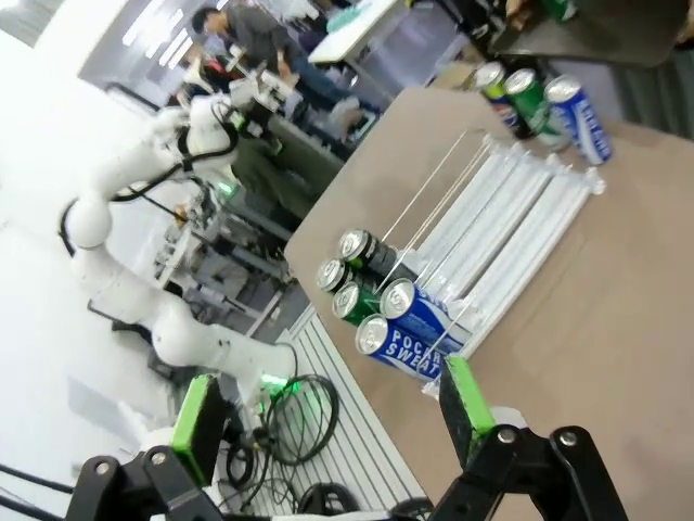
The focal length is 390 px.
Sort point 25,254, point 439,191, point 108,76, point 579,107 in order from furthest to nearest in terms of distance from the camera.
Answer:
point 108,76, point 25,254, point 439,191, point 579,107

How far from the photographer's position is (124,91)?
348.2 centimetres

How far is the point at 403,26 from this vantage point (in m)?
3.598

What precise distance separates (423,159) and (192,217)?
2.503m

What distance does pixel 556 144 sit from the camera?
524mm

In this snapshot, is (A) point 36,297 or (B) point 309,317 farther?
(A) point 36,297

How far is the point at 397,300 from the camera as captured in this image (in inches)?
17.94

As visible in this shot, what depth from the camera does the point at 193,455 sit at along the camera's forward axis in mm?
104

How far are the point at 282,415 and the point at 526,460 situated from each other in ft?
3.162

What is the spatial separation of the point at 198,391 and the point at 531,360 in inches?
16.49

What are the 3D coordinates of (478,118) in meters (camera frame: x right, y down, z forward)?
(0.261, -0.300, 0.714)

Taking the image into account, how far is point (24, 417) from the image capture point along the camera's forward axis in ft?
5.867

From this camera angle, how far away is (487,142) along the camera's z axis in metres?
0.629

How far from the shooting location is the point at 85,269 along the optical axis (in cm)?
72.2

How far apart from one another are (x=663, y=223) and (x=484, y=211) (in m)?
0.285

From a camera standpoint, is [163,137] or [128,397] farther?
[128,397]

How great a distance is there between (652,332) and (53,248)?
13.290ft

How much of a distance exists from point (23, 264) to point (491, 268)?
390.2 centimetres

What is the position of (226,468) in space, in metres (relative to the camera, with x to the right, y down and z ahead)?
(-0.365, 0.596, 1.044)

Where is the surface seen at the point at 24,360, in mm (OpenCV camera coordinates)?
(-2362, 664, 2126)

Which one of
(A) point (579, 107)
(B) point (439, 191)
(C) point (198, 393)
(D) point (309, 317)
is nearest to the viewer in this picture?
(C) point (198, 393)

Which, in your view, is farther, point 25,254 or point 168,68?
point 168,68

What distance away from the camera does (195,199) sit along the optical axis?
293.7 centimetres
